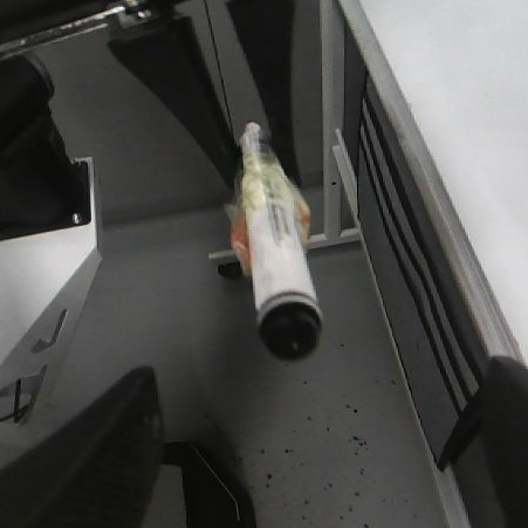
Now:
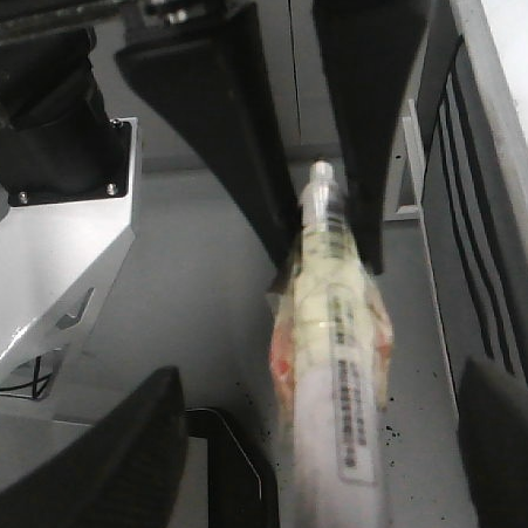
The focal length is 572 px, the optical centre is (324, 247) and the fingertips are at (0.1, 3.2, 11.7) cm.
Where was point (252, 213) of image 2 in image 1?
[207, 146]
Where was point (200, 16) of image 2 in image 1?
[157, 18]
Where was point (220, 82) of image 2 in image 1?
[175, 53]
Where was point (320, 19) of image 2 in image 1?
[232, 7]
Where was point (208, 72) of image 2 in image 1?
[167, 48]
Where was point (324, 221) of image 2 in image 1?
[256, 147]
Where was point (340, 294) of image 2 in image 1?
[269, 179]
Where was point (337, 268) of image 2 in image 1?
[266, 168]
